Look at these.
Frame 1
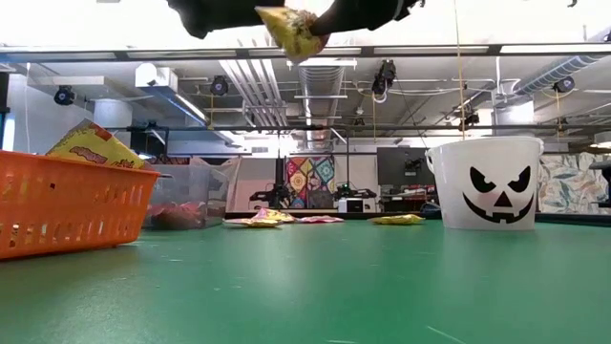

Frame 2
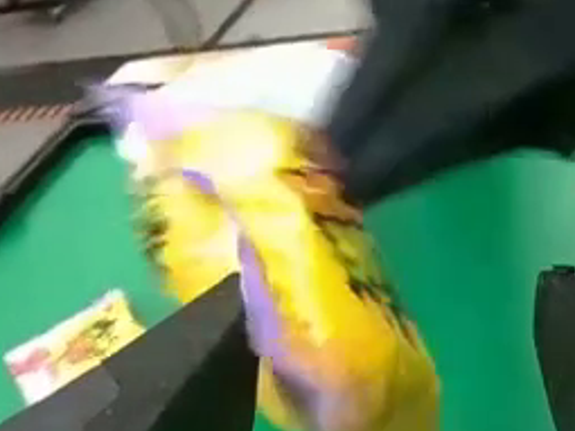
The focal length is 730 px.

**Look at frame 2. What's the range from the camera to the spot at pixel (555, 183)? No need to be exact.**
The spot at pixel (555, 183) lies at roughly 481mm from the camera.

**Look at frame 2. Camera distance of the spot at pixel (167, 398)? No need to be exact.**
The distance from the camera to the spot at pixel (167, 398) is 70mm.

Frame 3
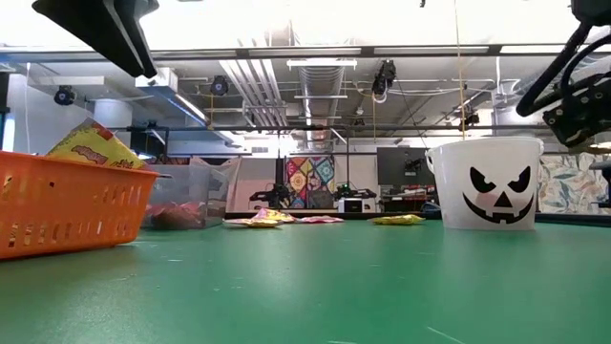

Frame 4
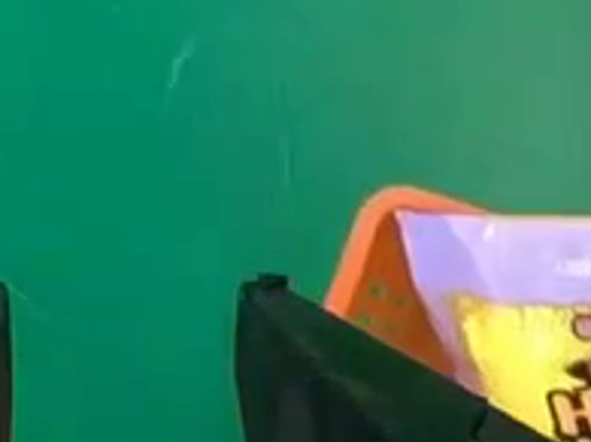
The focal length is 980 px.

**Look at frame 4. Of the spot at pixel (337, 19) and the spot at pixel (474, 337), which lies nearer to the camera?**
Between the spot at pixel (337, 19) and the spot at pixel (474, 337), the one that comes first in depth is the spot at pixel (474, 337).

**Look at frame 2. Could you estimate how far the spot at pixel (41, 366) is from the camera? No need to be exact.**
The camera sees the spot at pixel (41, 366) at a depth of 459mm.

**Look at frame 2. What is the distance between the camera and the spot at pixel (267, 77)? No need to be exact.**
The spot at pixel (267, 77) has a depth from the camera of 491mm.

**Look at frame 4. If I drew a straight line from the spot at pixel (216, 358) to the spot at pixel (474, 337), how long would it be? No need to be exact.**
The straight-line distance between the spot at pixel (216, 358) and the spot at pixel (474, 337) is 80mm.

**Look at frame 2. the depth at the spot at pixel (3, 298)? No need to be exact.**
Seen from the camera, the spot at pixel (3, 298) lies at a depth of 541mm.

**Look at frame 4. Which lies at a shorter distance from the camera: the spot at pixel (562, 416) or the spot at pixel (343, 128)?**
Measured from the camera, the closer of the spot at pixel (562, 416) and the spot at pixel (343, 128) is the spot at pixel (562, 416).

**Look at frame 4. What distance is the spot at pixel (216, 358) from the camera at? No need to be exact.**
The distance between the lens and the spot at pixel (216, 358) is 263mm.

